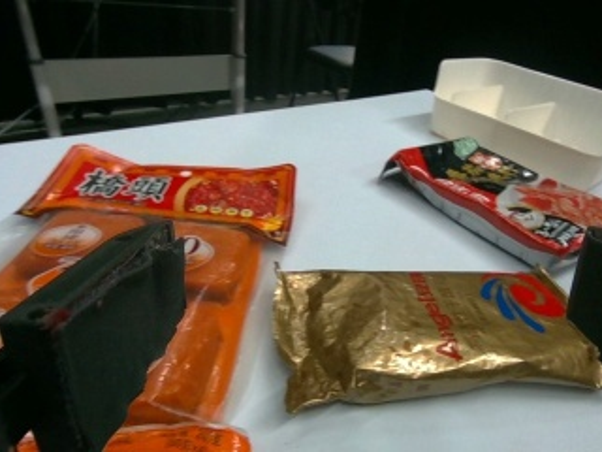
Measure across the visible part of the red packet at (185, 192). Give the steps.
True span ≈ 18.5 cm
Endpoints: (47, 177), (292, 205)
Apparent span = √((292 − 47)² + (205 − 177)²) = 247 px
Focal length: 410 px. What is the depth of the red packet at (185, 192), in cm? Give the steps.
Distance from the camera = focal length × true span ÷ apparent span = 410 × 18.5 ÷ 247 = 30.7 cm
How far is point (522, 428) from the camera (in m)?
0.199
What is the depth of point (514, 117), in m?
0.492
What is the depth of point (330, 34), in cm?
263.0
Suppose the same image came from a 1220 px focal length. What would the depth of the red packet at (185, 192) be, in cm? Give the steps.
Distance from the camera = focal length × true span ÷ apparent span = 1220 × 18.5 ÷ 247 = 91.4 cm
